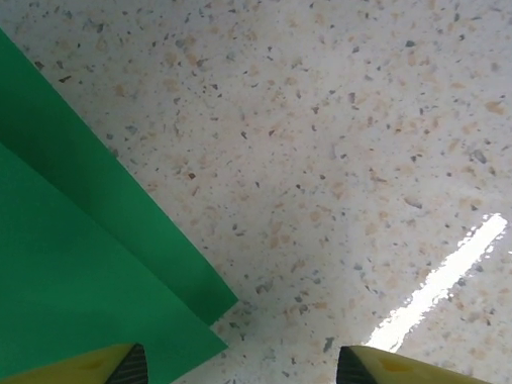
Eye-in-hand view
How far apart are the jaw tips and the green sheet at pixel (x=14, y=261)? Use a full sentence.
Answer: The gap between the jaw tips and the green sheet at pixel (x=14, y=261) is about 89 millimeters.
